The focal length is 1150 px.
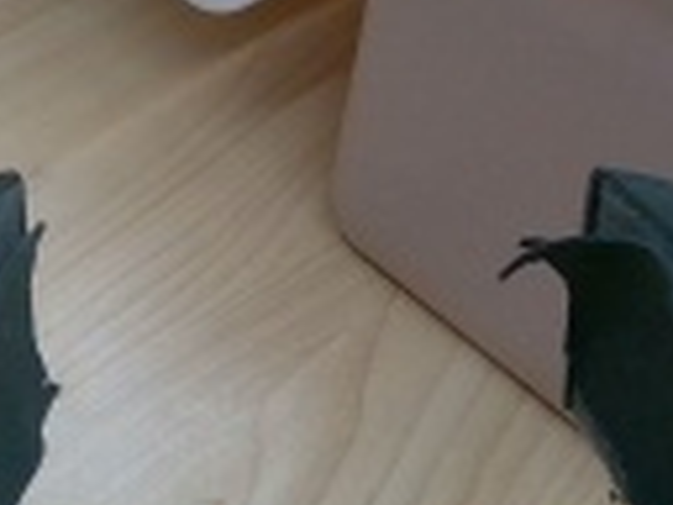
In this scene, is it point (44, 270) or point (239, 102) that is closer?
point (44, 270)

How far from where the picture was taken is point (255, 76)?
0.367m

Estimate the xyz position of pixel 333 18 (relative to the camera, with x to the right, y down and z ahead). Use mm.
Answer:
(-2, -79, 391)

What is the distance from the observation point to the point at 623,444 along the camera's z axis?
101mm

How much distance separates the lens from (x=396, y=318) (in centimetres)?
31.2

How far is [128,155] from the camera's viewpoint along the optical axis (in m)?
0.335

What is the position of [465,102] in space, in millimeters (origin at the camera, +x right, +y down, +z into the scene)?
(28, -34, 263)

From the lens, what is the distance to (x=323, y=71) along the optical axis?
37.3cm

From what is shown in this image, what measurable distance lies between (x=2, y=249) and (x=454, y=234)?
203 mm

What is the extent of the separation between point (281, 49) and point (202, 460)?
0.157m

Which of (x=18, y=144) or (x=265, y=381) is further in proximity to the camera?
(x=18, y=144)

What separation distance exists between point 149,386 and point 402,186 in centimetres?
8.1

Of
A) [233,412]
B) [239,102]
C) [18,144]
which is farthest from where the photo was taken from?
[239,102]

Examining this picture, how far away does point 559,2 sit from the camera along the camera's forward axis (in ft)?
0.752

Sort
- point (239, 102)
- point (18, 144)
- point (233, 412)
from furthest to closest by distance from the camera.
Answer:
point (239, 102), point (18, 144), point (233, 412)

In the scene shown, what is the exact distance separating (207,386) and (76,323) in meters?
0.039

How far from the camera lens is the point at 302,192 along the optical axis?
1.105ft

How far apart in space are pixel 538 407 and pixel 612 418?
20.1 cm

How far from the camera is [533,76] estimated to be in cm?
24.5

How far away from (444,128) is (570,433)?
87 mm

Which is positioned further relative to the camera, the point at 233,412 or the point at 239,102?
the point at 239,102

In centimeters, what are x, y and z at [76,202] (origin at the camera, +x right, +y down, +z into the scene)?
(-7.4, -1.4, 31.9)

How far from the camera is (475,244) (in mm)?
284
